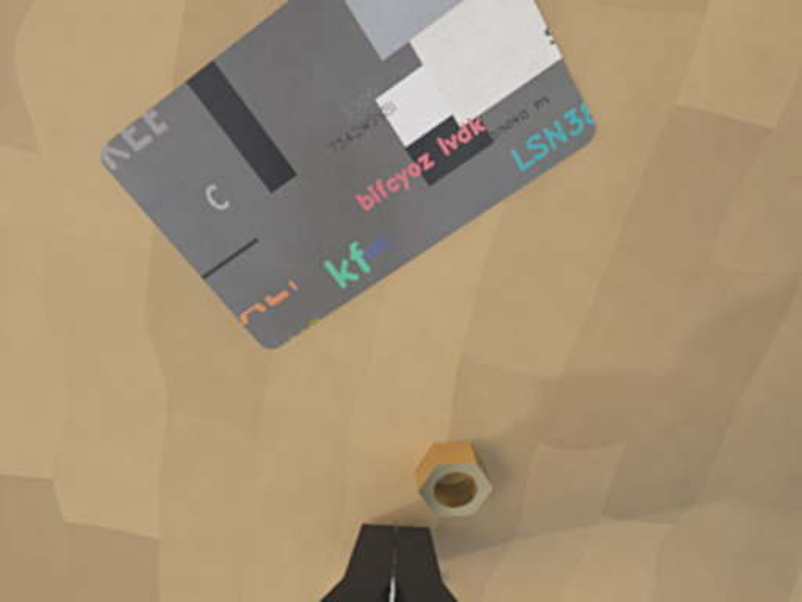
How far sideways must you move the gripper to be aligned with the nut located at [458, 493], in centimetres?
right: 1.6 centimetres
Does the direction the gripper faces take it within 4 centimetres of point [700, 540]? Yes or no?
no
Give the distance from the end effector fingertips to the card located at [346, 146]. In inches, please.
4.1 inches
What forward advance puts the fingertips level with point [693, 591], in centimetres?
1.7 centimetres
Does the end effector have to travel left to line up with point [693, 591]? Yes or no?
no
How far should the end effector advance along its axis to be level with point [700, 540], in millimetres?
11 millimetres
